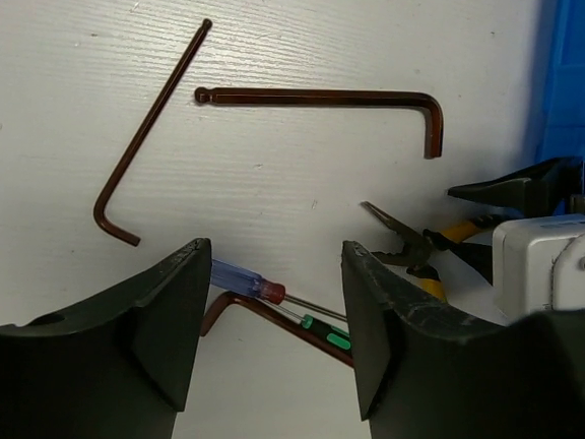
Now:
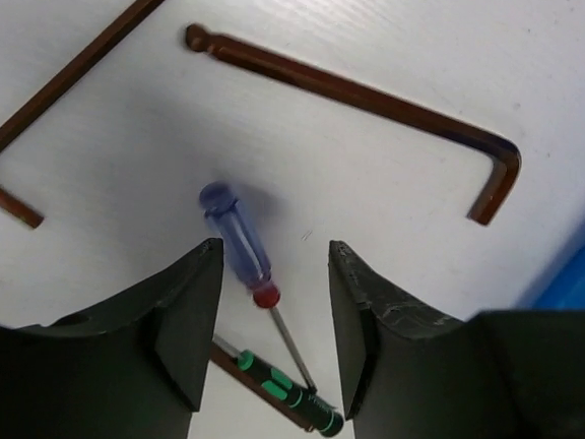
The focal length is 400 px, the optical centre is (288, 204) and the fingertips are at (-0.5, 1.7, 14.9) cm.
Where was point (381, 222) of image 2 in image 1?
[361, 179]
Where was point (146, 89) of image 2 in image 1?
[182, 135]
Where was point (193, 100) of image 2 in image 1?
[210, 132]
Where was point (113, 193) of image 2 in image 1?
[179, 210]
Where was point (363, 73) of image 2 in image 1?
[307, 84]
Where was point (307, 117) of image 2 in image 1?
[283, 121]
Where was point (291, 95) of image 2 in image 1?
[268, 111]
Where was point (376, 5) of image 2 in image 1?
[297, 44]
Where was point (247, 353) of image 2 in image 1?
[307, 316]
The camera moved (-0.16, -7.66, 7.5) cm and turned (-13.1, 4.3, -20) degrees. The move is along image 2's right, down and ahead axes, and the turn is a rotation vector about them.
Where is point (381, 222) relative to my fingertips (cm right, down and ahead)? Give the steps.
In image 1: (361, 179)
Lens distortion: small
With the camera's turn undone = (361, 179) rotated by (13.1, -4.3, 20) degrees = (353, 109)
Parallax in y = 109 - 222 = -113 px
Pixels from centre = 109 - 204 = -95 px
Depth = (focal length * move down - pixels from centre * move ahead) / parallax = (400 * (-7.66) - (-95) * 7.5) / (-113) = (-3064 - (-712.5)) / (-113) = -2351.5 / (-113) = 20.8 cm
Right of the camera = (x - centre x) * depth / focal length = (381 - 288) * 20.8 / 400 = 4.8 cm
Down from the camera = (y - centre y) * depth / focal length = (222 - 204) * 20.8 / 400 = 0.9 cm
From the fingertips = (right, down, depth) - fingertips = (4.8, 0.9, 20.8) - (-0.5, 1.7, 14.9) = (5.3, -0.8, 5.9) cm
Is that point where the fingertips would close? no
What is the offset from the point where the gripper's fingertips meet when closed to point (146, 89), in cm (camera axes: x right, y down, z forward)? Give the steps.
In image 1: (182, 135)
Lens distortion: small
With the camera's turn undone = (182, 135) rotated by (13.1, -4.3, 20) degrees = (190, -8)
Parallax in y = -8 - 89 = -97 px
Pixels from centre = -8 - 204 = -212 px
Depth = (focal length * move down - pixels from centre * move ahead) / parallax = (400 * (-7.66) - (-212) * 7.5) / (-97) = (-3064 - (-1590)) / (-97) = -1474 / (-97) = 15.2 cm
Right of the camera = (x - centre x) * depth / focal length = (146 - 288) * 15.2 / 400 = -5.4 cm
Down from the camera = (y - centre y) * depth / focal length = (89 - 204) * 15.2 / 400 = -4.4 cm
From the fingertips = (right, down, depth) - fingertips = (-5.4, -4.4, 15.2) - (-0.5, 1.7, 14.9) = (-4.9, -6.1, 0.3) cm
Is that point where the fingertips would close? no
